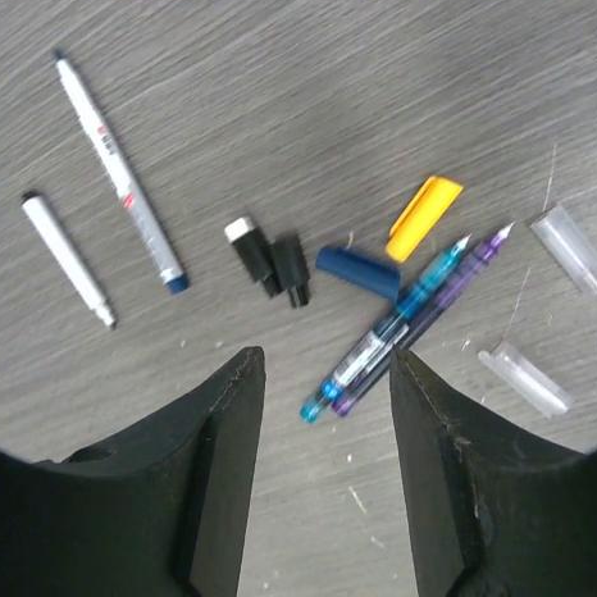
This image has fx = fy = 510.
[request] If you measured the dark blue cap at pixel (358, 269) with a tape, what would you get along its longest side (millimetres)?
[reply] 40mm.
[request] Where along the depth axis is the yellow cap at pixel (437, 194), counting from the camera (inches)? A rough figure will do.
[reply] 8in.
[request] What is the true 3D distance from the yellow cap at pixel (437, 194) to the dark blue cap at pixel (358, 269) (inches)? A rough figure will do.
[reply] 2in.
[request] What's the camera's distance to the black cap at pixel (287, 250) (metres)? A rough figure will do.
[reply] 0.23m.
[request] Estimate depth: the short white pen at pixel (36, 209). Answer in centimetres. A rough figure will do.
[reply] 27cm.
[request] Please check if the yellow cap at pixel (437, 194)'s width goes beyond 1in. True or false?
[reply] False.
